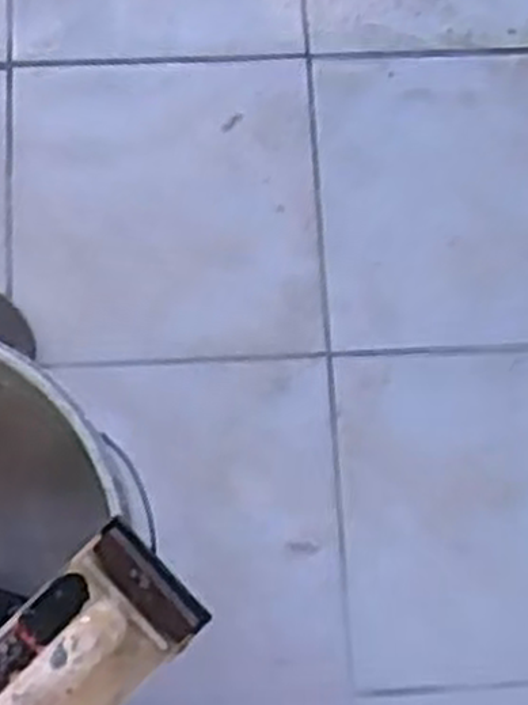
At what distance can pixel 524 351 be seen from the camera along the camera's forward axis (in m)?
1.050

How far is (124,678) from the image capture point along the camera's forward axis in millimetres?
653

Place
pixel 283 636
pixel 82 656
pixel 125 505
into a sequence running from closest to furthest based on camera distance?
pixel 82 656
pixel 125 505
pixel 283 636

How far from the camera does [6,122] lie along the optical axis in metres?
1.055

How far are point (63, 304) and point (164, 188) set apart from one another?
0.155m

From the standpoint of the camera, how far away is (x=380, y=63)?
107.0 centimetres

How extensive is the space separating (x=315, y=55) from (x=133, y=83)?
7.49 inches

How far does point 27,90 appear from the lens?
1.063m

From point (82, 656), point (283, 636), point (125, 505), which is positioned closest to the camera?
point (82, 656)

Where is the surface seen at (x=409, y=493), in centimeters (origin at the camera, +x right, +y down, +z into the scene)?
(14.0, 13.4, 104.9)

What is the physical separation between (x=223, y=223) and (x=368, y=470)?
0.920 feet

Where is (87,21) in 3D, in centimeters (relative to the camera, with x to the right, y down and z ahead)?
(-18.4, -34.5, 107.2)

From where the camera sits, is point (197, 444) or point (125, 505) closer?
point (125, 505)

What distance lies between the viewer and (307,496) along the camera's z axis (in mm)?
1016

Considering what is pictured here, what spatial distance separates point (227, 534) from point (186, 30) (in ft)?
1.660

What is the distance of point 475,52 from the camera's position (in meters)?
1.094

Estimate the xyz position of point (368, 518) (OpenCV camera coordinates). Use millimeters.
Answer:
(100, 157, 1045)

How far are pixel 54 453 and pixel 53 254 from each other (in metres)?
0.269

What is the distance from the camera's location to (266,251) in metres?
1.056

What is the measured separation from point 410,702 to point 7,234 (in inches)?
22.94

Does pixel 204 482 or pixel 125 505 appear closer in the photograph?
pixel 125 505

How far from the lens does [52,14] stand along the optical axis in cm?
107.4
